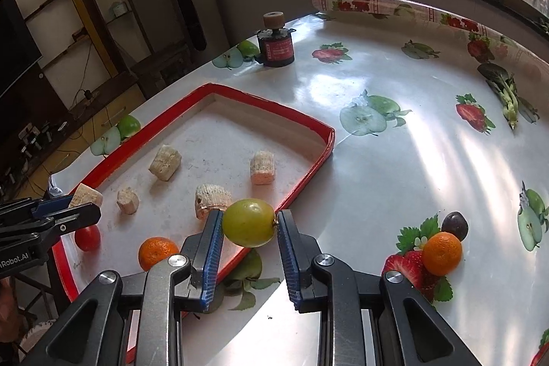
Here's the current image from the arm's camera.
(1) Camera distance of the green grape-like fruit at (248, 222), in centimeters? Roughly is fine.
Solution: 11
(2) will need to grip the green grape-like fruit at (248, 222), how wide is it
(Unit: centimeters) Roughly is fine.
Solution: 3
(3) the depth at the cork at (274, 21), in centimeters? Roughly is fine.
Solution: 33
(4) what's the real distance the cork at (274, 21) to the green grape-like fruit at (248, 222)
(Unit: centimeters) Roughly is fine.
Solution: 33
